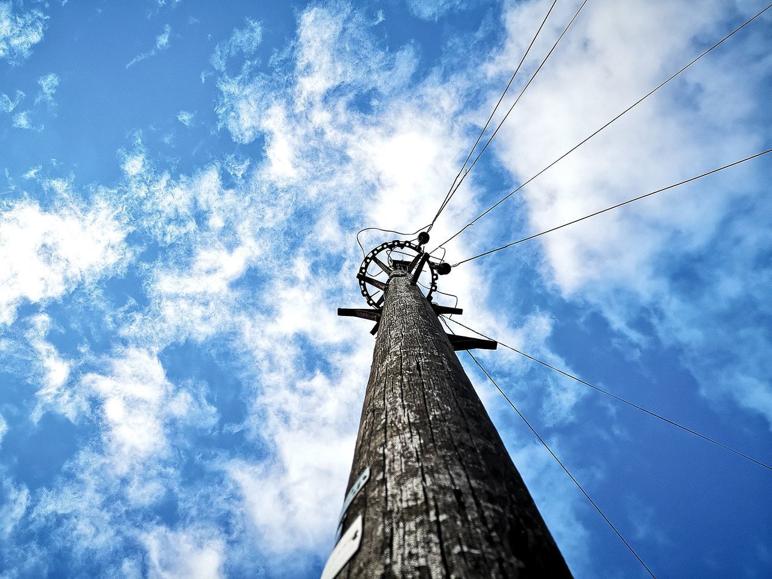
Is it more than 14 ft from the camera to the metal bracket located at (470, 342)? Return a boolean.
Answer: False
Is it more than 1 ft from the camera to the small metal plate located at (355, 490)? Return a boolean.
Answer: True
